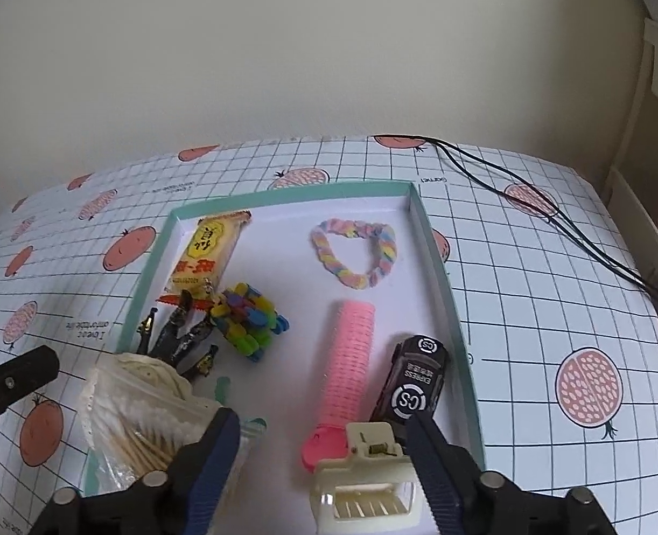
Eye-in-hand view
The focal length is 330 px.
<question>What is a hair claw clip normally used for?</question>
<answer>holding hair in place</answer>
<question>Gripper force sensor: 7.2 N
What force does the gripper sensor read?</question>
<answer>7.2 N</answer>
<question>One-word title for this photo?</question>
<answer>Clutter</answer>
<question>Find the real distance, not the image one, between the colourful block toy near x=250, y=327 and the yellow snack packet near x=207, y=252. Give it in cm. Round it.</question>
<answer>~8 cm</answer>
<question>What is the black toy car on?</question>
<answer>the white tray</answer>
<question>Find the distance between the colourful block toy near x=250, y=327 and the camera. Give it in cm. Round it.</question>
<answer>~20 cm</answer>
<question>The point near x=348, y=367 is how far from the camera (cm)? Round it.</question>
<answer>~18 cm</answer>
